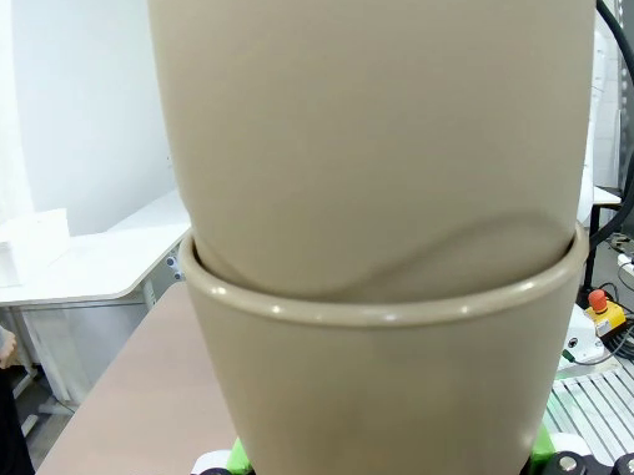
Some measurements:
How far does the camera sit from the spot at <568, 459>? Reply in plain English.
The distance from the camera to the spot at <568, 459> is 0.085 meters.
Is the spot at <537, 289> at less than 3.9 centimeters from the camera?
nope
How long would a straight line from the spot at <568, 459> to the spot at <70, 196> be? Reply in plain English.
The distance of the spot at <568, 459> from the spot at <70, 196> is about 2.266 meters.
